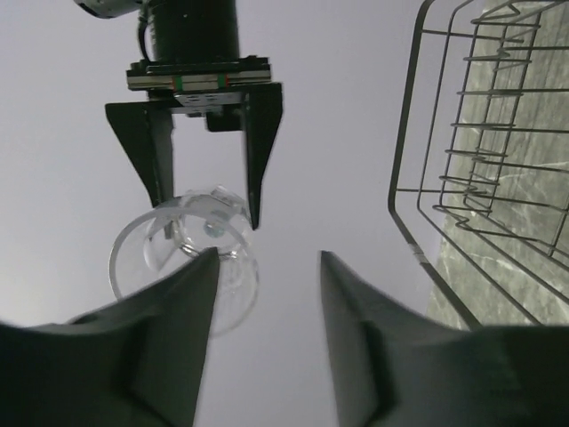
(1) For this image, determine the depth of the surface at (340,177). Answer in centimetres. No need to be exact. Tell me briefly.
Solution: Relative to the camera, the surface at (340,177) sits at a depth of 58 centimetres.
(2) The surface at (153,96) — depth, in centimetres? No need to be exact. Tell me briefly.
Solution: The camera is separated from the surface at (153,96) by 20 centimetres.
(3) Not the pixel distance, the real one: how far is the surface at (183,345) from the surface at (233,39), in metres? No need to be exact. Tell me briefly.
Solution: The distance separating the surface at (183,345) and the surface at (233,39) is roughly 0.19 metres.
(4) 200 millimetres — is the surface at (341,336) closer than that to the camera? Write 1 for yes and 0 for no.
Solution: 1
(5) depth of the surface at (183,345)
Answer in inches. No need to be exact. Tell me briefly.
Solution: The camera sees the surface at (183,345) at a depth of 4 inches.
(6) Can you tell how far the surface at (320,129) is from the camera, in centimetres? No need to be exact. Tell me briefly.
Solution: The estimated depth of the surface at (320,129) from the camera is 56 centimetres.
